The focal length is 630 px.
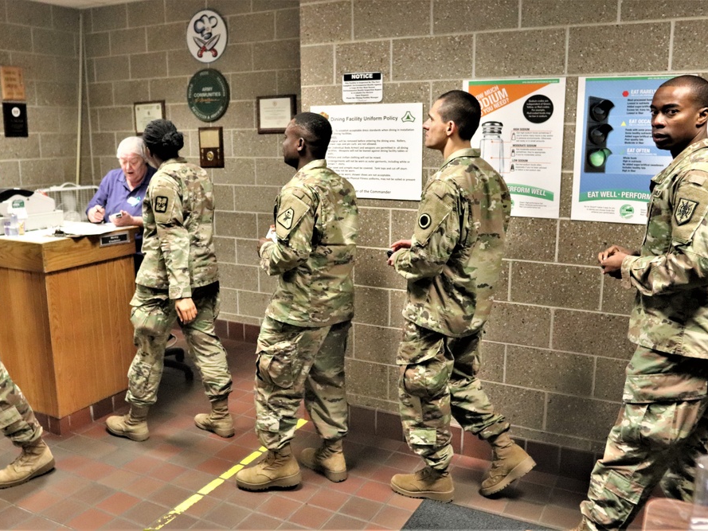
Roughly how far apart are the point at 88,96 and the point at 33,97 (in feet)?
1.54

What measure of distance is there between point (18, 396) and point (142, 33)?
3405 mm

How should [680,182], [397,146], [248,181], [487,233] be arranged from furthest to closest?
1. [248,181]
2. [397,146]
3. [487,233]
4. [680,182]

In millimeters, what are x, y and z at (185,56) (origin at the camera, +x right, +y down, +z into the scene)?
(-1332, -1652, 4956)

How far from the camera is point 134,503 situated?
108 inches

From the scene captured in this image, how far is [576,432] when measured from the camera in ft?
9.67

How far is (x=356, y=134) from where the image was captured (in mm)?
3247

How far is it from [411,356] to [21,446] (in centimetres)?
185

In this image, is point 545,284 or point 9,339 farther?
point 9,339

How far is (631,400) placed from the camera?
6.96 feet

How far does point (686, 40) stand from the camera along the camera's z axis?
250cm

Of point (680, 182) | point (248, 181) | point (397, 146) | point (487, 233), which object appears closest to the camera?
point (680, 182)

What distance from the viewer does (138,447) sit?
130 inches

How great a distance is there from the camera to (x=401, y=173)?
315 cm

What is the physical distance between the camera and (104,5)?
17.3ft

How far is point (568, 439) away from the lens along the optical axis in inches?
117

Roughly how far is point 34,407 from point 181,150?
95.7 inches

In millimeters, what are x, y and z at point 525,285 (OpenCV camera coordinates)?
(796, 93, 2949)

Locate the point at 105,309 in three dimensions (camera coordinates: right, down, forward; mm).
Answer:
(-1427, 252, 3601)

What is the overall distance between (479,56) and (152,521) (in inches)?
97.5

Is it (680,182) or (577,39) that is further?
(577,39)

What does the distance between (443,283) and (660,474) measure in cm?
101

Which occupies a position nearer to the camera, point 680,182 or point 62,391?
point 680,182
